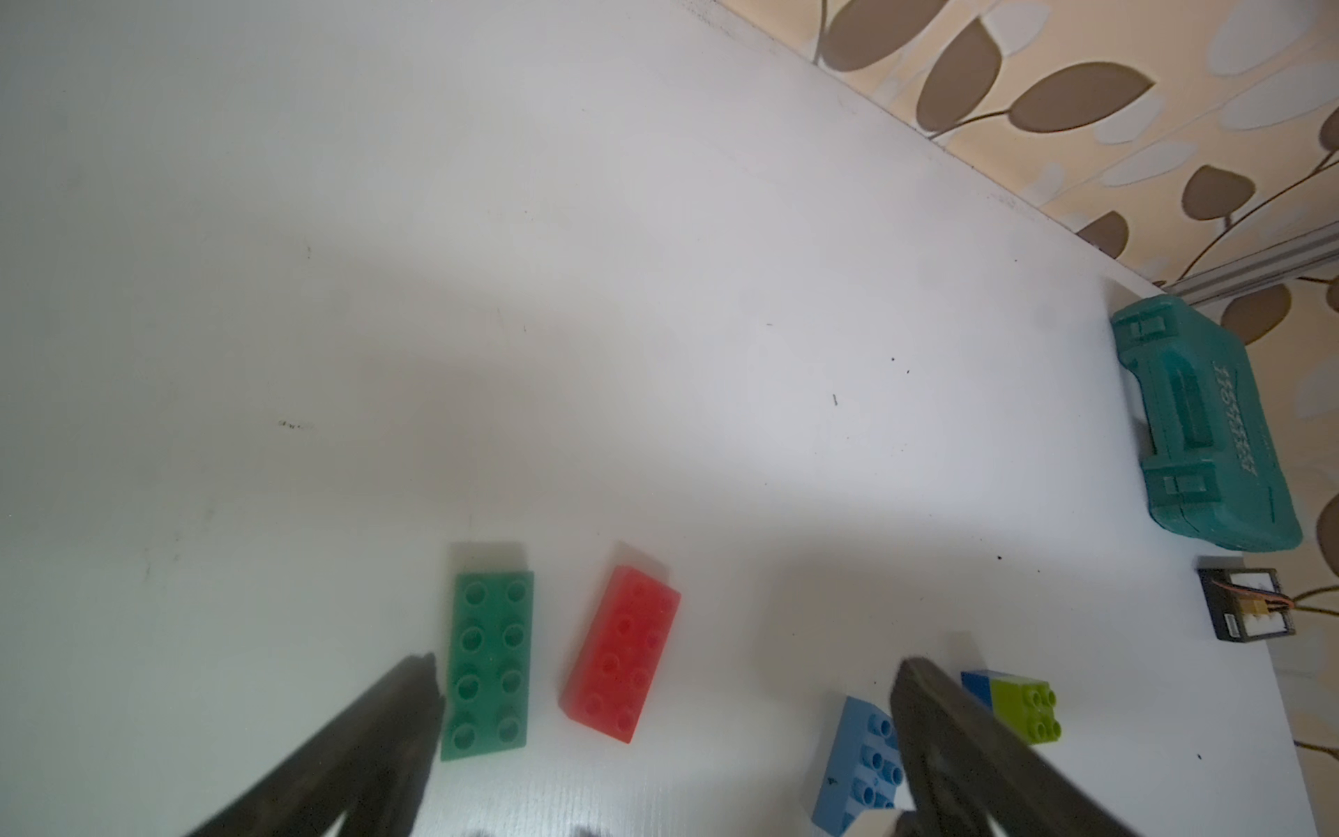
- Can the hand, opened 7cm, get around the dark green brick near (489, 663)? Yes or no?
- Yes.
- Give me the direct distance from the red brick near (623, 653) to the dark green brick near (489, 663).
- Around 5.7cm, point to point.
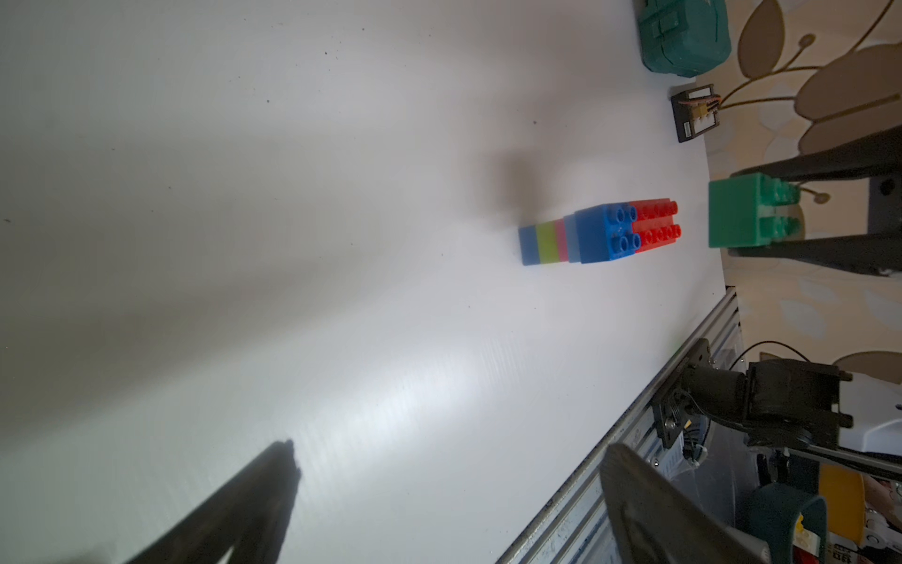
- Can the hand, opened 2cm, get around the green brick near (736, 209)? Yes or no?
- No.
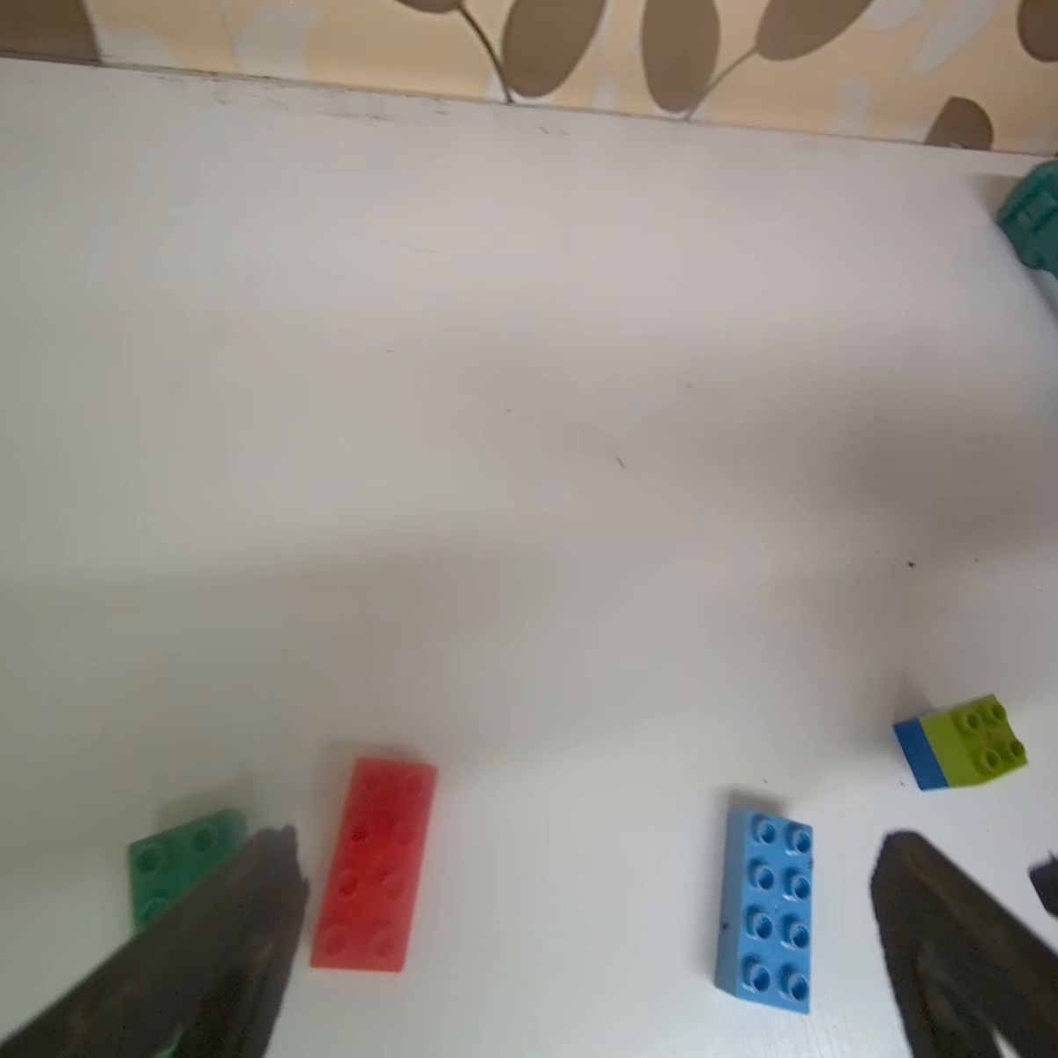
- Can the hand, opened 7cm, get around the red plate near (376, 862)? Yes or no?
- Yes.
